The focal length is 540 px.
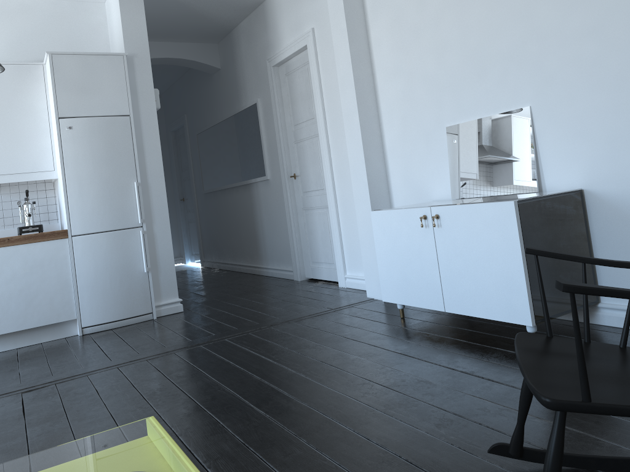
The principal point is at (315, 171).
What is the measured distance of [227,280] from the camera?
6630 millimetres

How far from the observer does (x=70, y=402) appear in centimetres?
277

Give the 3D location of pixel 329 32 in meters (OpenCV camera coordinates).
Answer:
(0.13, -1.27, 4.93)

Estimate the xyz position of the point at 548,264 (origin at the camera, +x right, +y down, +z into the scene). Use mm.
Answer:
(3821, 1525, 8865)

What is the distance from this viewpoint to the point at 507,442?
1.77m

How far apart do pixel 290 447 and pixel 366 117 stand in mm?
2849

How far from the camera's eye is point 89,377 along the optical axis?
3171mm

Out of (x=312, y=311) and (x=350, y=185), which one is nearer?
(x=312, y=311)

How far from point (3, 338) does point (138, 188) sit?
61.1 inches

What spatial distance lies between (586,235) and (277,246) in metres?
5.79

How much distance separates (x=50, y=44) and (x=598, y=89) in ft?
15.5

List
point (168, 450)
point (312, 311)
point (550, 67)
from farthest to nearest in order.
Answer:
1. point (168, 450)
2. point (312, 311)
3. point (550, 67)

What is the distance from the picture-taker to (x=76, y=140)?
456 cm

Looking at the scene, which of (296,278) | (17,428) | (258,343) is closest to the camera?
(17,428)

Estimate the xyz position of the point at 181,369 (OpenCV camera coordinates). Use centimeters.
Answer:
(-76, 113, 309)

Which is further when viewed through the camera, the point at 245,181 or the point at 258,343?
the point at 245,181

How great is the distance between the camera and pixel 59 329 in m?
4.42

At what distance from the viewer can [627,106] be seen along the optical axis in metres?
2.68

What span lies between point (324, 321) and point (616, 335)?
1838 mm

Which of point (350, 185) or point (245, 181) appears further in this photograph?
point (245, 181)

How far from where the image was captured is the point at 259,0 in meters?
5.96

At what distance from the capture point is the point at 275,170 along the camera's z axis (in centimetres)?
615

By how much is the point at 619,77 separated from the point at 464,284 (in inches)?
52.3
